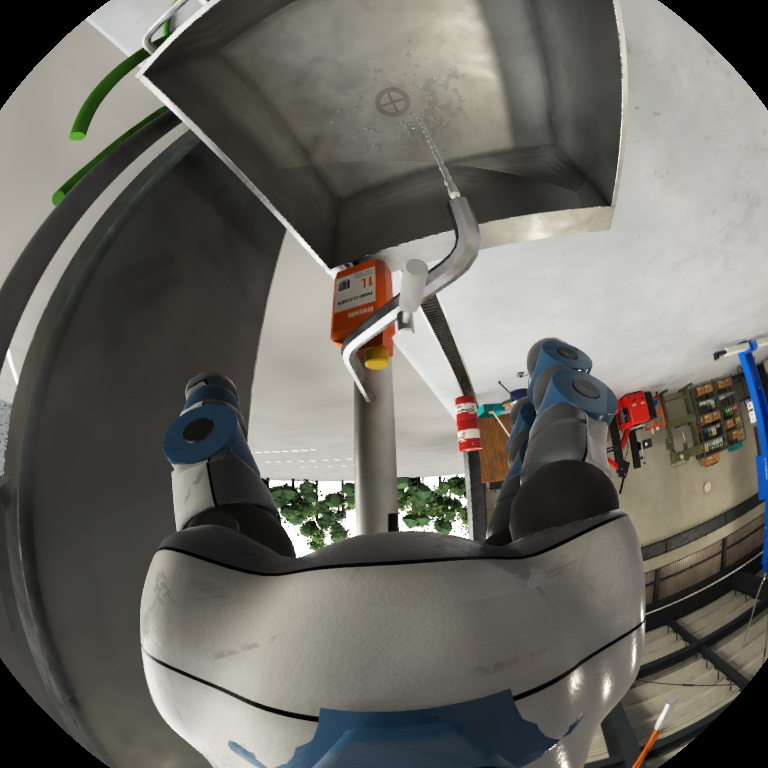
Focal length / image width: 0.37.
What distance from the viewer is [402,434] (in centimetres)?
603.6

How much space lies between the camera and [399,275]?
157.8 cm

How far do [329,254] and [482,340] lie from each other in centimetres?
208.0

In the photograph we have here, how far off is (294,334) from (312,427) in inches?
131.36

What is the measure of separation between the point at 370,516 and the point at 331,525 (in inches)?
1278.76

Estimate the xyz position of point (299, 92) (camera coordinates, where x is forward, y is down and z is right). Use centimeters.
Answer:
(29.4, -51.2, -14.8)

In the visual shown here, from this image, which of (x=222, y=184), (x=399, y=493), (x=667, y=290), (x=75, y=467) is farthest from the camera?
(x=399, y=493)

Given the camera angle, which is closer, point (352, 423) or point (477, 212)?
point (477, 212)

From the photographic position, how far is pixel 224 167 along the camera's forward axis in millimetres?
410

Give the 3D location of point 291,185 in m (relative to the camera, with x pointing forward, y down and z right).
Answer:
(0.373, -0.328, -0.153)

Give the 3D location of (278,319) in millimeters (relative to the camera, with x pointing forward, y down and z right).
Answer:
(1929, -467, -764)

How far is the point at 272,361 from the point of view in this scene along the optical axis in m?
2.56

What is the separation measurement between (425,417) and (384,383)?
4.24 meters

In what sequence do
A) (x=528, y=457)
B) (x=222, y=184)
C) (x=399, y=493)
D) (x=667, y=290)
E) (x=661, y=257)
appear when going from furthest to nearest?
(x=399, y=493)
(x=667, y=290)
(x=661, y=257)
(x=222, y=184)
(x=528, y=457)

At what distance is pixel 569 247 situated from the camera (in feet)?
4.16

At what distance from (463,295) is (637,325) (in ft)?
6.46

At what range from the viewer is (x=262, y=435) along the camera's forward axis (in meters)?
5.94

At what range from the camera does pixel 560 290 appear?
1.64 m

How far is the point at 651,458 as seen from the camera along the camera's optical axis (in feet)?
14.32

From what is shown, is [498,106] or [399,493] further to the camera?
[399,493]

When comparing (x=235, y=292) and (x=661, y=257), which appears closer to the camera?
(x=235, y=292)

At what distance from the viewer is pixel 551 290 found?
1651mm

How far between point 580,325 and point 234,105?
2657 millimetres
